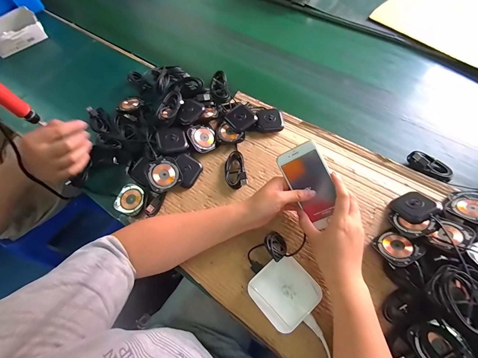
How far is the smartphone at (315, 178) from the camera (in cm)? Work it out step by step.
Edges: (286, 151), (326, 227)
Physical size parallel to the image plane ≈ 13.5 cm
Size in the image = √((326 - 286)² + (227 - 151)²) = 86 px
Focal length ≈ 250 px
Depth = focal length × physical size / size in the image = 250 × 13.5 / 86 = 39.2 cm
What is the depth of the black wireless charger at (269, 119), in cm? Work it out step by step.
Edges: (255, 124), (284, 124)
Physical size parallel to the image plane ≈ 6.1 cm
Size in the image = 284 - 255 = 29 px
Depth = focal length × physical size / size in the image = 250 × 6.1 / 29 = 52.6 cm
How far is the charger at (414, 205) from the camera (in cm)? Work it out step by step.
Edges: (388, 205), (441, 206)
Physical size parallel to the image plane ≈ 8.9 cm
Size in the image = √((441 - 388)² + (206 - 205)²) = 53 px
Depth = focal length × physical size / size in the image = 250 × 8.9 / 53 = 42.0 cm
